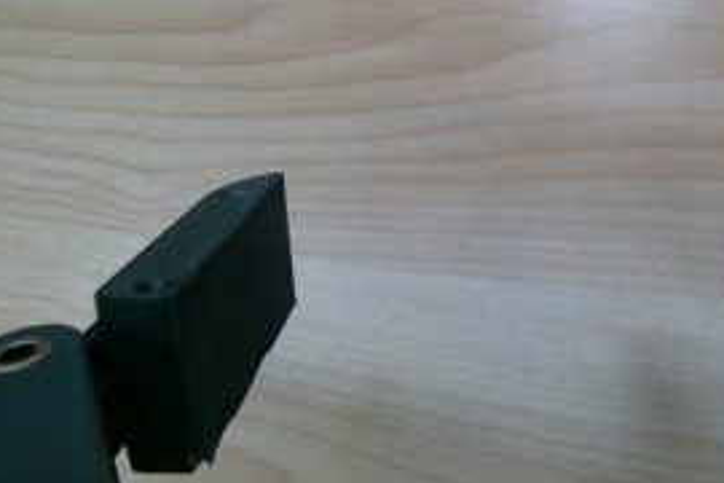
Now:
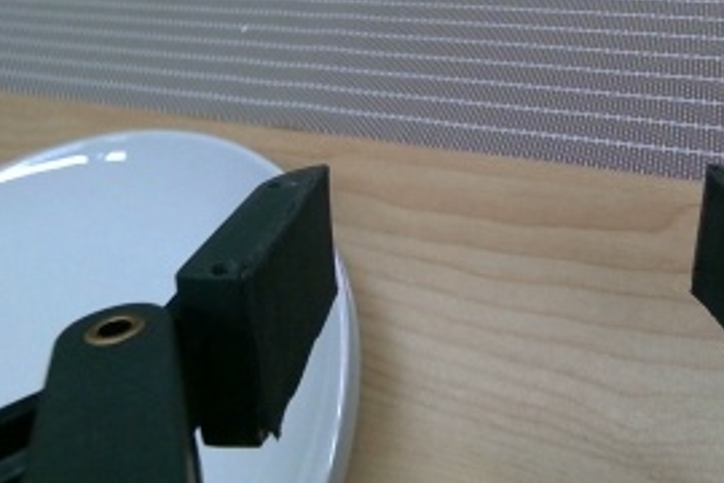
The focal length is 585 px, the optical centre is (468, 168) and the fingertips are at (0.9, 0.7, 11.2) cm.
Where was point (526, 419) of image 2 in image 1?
[45, 203]
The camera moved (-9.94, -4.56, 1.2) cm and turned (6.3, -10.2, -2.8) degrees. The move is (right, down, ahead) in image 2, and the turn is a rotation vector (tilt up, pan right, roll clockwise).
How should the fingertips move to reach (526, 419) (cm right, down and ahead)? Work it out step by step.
In image 1: (45, 203)
Lens distortion: small
Corrected for the turn = (45, 203) rotated by (-6.3, 10.2, 2.8) degrees = (181, 245)
Parallax in x = 181 - 526 = -345 px
Pixels from centre = 181 - 468 = -287 px
Depth = (focal length × move right - pixels from centre × move ahead) / parallax = (585 × (-9.94) - (-287) × 1.2) / (-345) = (-5814.9 - (-344.4)) / (-345) = -5470.5 / (-345) = 15.9 cm
Right of the camera = (x - centre x) × depth / focal length = (526 - 468) × 15.9 / 585 = 1.6 cm
Down from the camera = (y - centre y) × depth / focal length = (419 - 168) × 15.9 / 585 = 6.8 cm
Offset = (right, down, depth) - fingertips = (1.6, 6.8, 15.9) - (0.9, 0.7, 11.2) = (0.7, 6.1, 4.7) cm
Would the fingertips close on that exact spot? no
